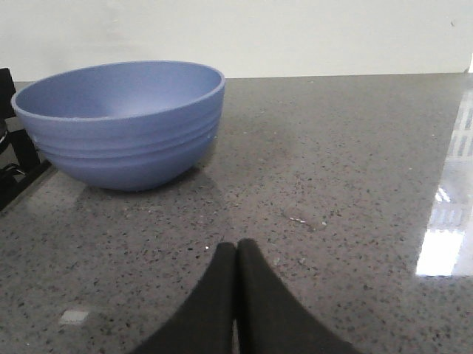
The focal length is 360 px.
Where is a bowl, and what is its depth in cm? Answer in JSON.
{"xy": [122, 122], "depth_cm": 20.9}
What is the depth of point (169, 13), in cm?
52.0
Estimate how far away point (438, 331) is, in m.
0.17
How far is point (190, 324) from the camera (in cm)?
7.0
